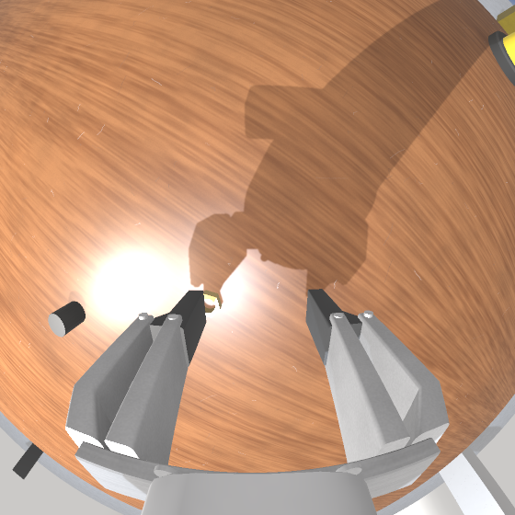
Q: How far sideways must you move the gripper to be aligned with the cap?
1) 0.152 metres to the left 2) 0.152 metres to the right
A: 1
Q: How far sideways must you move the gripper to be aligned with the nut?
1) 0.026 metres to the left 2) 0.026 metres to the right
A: 1
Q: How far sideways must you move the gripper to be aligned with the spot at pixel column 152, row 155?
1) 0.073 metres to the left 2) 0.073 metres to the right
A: 1
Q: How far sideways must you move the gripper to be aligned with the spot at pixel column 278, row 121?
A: 0.015 metres to the right
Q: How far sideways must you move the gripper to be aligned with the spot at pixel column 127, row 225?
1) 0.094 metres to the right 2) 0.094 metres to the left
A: 2
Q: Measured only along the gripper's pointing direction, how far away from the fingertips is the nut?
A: 0.016 metres
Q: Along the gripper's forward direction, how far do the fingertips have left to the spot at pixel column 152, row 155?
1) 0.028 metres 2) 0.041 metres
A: 1
